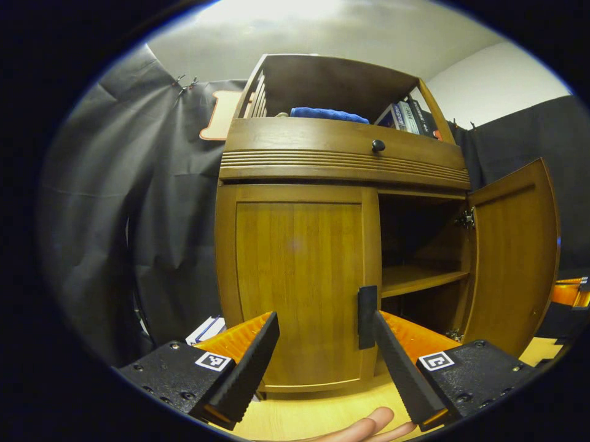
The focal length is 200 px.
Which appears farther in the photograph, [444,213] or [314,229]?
[444,213]

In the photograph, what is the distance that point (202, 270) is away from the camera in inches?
25.41

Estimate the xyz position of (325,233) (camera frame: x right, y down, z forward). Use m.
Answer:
(0.047, 0.022, 0.299)

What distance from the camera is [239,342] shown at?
0.10 meters

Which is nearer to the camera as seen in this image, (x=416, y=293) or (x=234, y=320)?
(x=234, y=320)

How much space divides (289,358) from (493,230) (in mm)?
503

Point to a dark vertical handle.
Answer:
(367, 317)

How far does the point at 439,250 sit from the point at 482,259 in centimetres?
16.6

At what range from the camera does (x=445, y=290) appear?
1.312 ft

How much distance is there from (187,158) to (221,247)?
1.913 feet

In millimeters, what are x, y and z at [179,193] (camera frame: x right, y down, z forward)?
(-432, -116, 633)

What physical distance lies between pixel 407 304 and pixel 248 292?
640 mm

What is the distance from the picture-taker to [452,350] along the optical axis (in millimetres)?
51

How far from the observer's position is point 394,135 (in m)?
0.33

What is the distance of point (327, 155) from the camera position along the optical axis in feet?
1.02

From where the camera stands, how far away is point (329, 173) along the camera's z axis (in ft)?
0.99

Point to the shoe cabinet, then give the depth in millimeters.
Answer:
[339, 159], 309 millimeters

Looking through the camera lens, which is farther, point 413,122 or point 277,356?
point 413,122

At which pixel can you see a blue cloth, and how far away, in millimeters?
(322, 115), 348 millimeters

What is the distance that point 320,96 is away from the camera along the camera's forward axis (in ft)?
2.05
